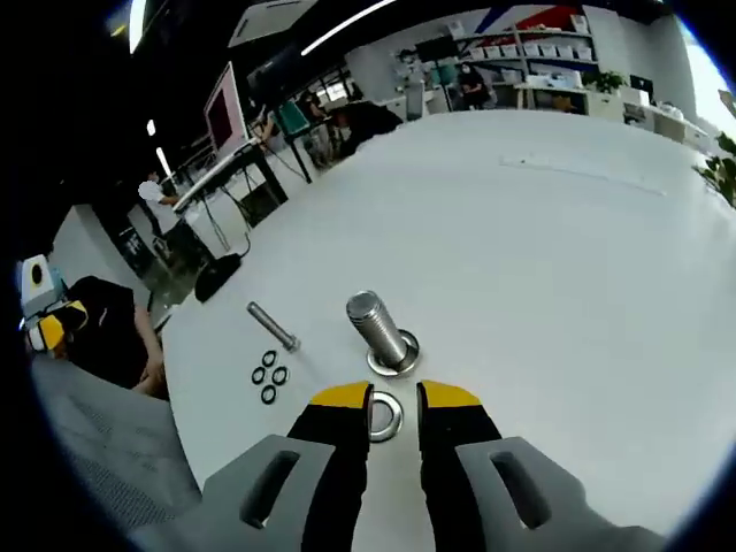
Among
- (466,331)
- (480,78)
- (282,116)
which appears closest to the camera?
(466,331)

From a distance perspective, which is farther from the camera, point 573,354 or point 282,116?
point 282,116

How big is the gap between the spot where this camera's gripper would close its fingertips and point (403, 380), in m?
0.028

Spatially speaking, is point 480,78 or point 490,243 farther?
point 480,78

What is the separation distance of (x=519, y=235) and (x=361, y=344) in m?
0.178

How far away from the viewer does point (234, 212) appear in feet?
5.490

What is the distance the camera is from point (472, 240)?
8.93 inches

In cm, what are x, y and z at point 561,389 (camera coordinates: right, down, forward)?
(10.7, 7.0, 10.6)

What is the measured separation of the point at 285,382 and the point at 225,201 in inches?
78.55

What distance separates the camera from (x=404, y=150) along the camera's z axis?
53.7 centimetres

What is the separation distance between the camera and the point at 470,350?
15.0 cm

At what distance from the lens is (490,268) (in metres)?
0.195

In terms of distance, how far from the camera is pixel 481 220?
24.5 centimetres

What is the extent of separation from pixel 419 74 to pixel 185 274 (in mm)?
5407

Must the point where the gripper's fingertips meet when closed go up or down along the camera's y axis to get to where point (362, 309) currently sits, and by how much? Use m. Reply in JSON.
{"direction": "up", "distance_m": 0.038}

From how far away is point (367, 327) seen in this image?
0.119m

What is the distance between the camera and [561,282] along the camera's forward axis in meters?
0.157

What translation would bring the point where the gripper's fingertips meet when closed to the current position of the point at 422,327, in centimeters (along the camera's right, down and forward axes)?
(1.6, -1.6, 4.9)

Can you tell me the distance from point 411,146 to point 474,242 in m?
0.432

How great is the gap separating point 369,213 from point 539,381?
29.3 cm

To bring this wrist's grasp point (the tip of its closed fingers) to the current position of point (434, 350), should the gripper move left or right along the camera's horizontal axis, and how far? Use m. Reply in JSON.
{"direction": "right", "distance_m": 0.022}

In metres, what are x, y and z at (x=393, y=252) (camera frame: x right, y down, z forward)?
(0.009, -0.023, 0.253)

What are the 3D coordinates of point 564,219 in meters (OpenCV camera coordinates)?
(0.191, -0.059, 0.203)

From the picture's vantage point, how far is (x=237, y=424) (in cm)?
15.3

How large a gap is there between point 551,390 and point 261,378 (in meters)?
0.227

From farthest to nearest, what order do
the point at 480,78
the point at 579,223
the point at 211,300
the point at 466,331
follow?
the point at 480,78
the point at 211,300
the point at 579,223
the point at 466,331

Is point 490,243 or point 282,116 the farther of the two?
point 282,116
